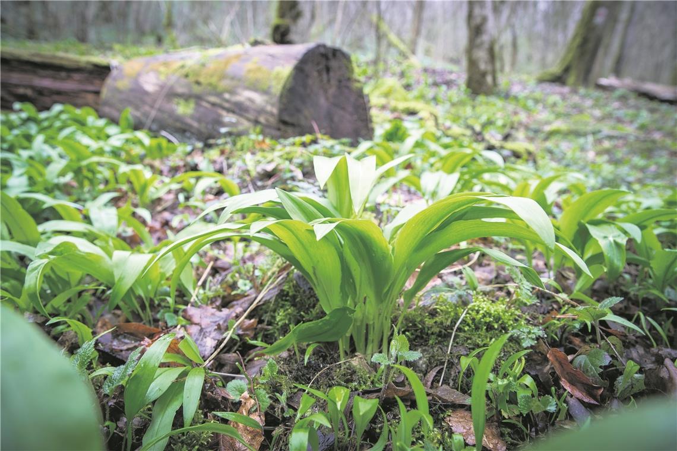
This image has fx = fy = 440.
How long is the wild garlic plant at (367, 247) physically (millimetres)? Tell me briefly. Around 308 mm, longest side.
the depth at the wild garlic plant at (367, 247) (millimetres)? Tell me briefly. The camera is 316 mm from the wild garlic plant at (367, 247).
